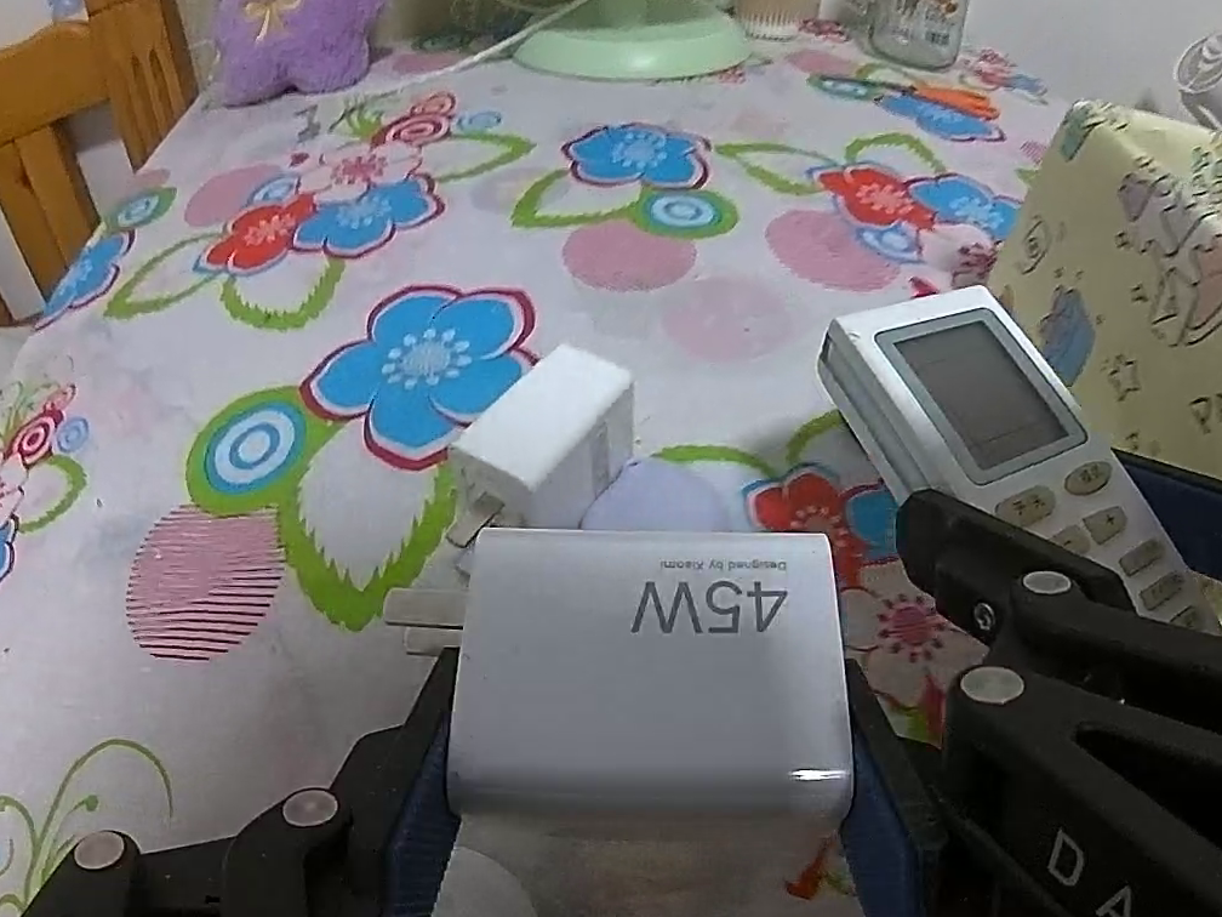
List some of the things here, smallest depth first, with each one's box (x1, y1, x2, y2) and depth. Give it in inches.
1. white remote control: [820, 287, 1218, 631], 5.5 in
2. white plug adapter: [449, 344, 634, 530], 6.9 in

